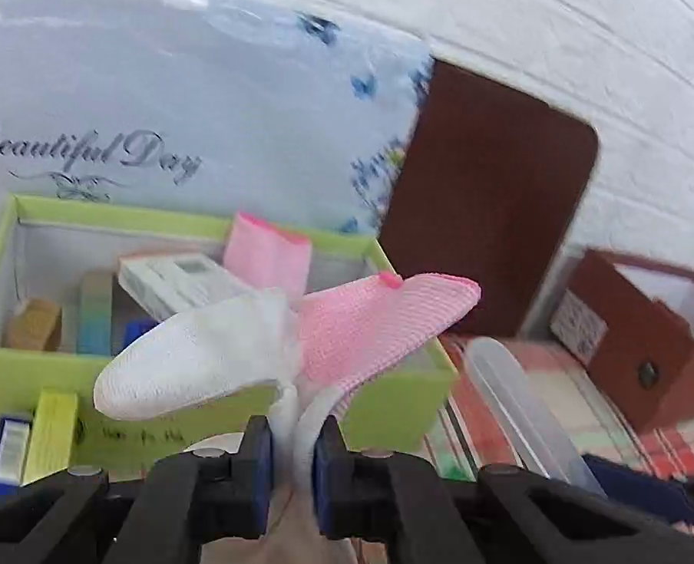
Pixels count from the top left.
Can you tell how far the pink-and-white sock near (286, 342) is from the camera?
15.9 cm
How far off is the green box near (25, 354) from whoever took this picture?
23.8 cm
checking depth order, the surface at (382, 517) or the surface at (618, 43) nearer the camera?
the surface at (382, 517)
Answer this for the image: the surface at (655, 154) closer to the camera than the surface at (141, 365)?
no
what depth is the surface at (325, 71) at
38.6 cm
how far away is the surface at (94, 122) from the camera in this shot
34.6 cm
